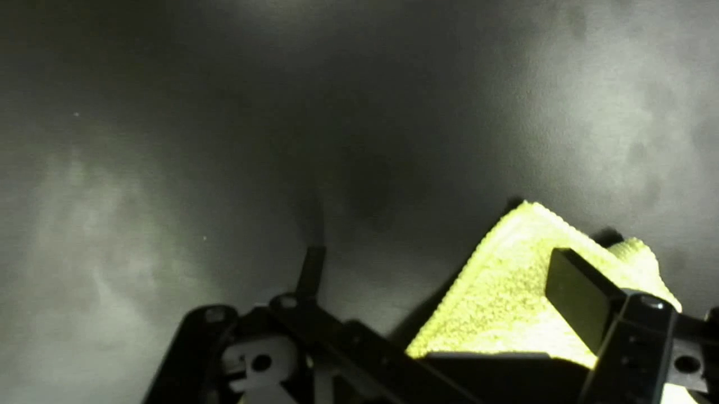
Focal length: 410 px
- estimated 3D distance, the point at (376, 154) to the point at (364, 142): 0.3 inches.
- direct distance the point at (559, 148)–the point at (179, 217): 6.1 inches.
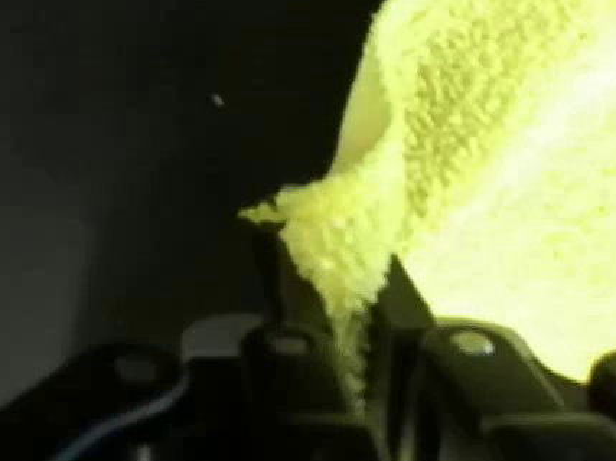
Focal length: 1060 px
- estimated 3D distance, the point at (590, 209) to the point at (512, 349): 3.3 inches.
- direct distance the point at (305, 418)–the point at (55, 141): 3.9 inches.
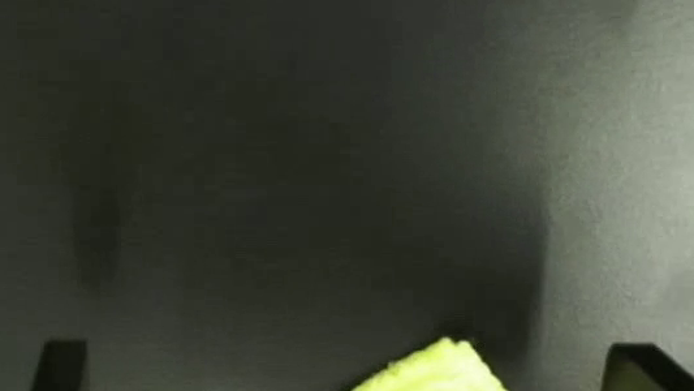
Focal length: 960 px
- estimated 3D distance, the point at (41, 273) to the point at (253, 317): 1.7 inches.
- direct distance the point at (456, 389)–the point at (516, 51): 2.5 inches.
